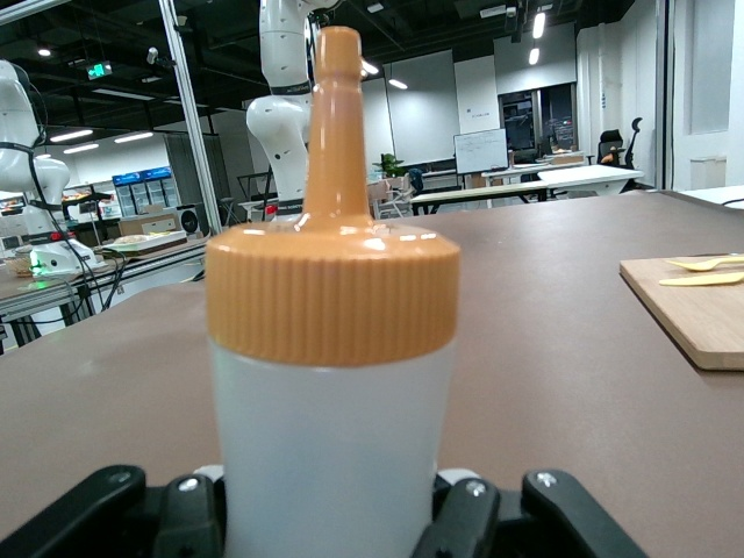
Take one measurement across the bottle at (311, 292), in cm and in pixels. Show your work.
Actual span ≈ 4.8 cm
Endpoints: (207, 292), (457, 292)
Span in pixels = 457 − 207 = 250 px
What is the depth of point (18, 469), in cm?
35.4
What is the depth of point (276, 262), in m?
0.075
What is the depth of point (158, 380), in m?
0.489
